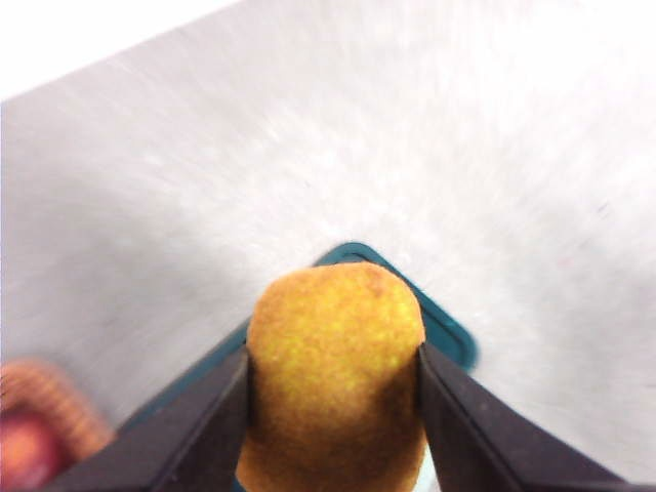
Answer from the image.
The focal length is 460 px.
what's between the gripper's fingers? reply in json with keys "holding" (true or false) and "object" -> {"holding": true, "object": "a rounded golden-orange item"}
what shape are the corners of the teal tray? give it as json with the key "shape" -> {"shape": "rounded"}
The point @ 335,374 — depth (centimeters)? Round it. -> 11 centimeters
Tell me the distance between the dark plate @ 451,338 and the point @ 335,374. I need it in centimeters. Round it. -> 32 centimeters
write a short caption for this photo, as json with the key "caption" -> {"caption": "a view from a robot gripper over a pale surface"}
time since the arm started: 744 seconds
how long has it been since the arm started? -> it's been 744 seconds since the arm started.
